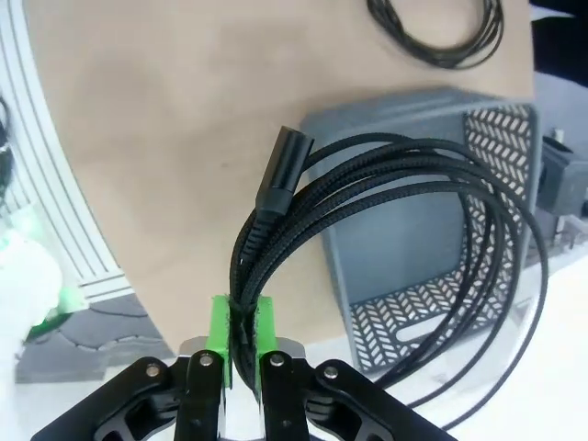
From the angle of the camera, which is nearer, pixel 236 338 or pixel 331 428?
pixel 331 428

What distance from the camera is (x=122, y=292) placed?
0.58 meters

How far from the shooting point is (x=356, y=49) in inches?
12.08

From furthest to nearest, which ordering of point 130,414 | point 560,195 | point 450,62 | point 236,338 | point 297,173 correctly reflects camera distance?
point 560,195 > point 450,62 > point 236,338 > point 297,173 > point 130,414

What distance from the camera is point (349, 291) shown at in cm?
46.3

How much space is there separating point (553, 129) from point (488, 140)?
1.60 meters

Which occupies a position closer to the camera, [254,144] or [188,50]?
[188,50]

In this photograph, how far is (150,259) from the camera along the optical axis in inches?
15.27

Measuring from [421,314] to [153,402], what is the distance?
41.6 centimetres

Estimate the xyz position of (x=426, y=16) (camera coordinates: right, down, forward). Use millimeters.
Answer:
(145, -232, 294)

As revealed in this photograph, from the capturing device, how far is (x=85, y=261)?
0.53m

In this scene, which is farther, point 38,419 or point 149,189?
point 38,419

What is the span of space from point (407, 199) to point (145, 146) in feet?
1.03

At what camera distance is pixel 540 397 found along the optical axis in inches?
19.31

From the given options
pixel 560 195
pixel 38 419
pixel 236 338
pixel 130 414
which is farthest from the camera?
pixel 38 419

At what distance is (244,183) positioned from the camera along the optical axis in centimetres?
36.2

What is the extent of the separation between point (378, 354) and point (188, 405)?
1.204ft

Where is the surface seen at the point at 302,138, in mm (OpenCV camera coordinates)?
(3, -31, 111)

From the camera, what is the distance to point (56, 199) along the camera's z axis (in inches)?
18.30

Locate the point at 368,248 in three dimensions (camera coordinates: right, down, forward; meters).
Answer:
(0.098, 0.025, 0.432)

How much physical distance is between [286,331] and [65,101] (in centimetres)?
42.3

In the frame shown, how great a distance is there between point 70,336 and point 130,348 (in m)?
0.39

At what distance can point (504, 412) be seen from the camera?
1.619ft
